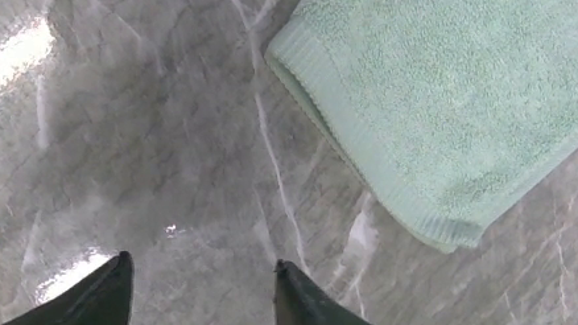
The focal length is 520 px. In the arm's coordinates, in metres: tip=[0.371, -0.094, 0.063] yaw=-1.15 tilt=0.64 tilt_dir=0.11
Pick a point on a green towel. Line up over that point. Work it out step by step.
Green towel: pixel (471, 41)
Spot straight below the gripper: (178, 220)
Offset right in the picture ≈ 0.114 m
Offset up in the picture ≈ 0.067 m
Picture right, in the arm's axes = (cos(yaw), sin(yaw)) = (cos(-1.15), sin(-1.15)) = (0.408, -0.913)
Picture up, in the arm's axes = (-sin(yaw), cos(yaw)) = (0.913, 0.408)
Move = offset right × picture right + offset up × picture up = 0.114 × (0.408, -0.913) + 0.067 × (0.913, 0.408) = (0.108, -0.077) m
New position = tip + move = (0.371, -0.094) + (0.108, -0.077) = (0.479, -0.171) m
Length of the move = √(0.108² + (-0.077)²) = 0.133 m
Lined up before moving (within 0.02 m)? 0.133 ≥ 0.02, so no
